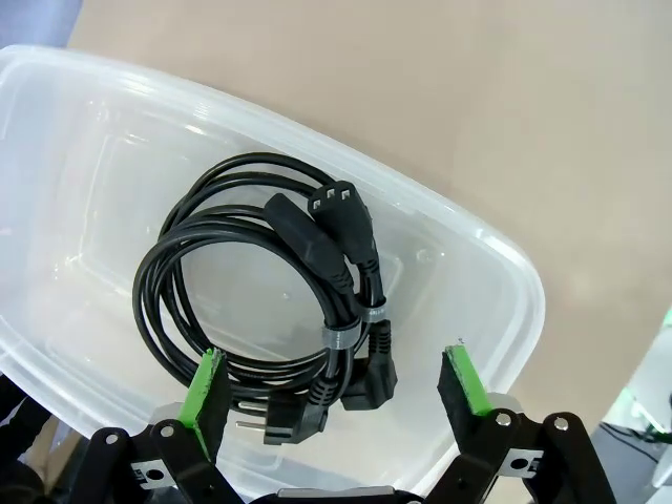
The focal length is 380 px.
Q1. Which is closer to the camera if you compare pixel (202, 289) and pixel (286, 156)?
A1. pixel (286, 156)

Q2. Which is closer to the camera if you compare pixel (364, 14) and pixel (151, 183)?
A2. pixel (364, 14)

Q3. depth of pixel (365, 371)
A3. 0.238 metres

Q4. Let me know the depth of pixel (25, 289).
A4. 0.231 metres

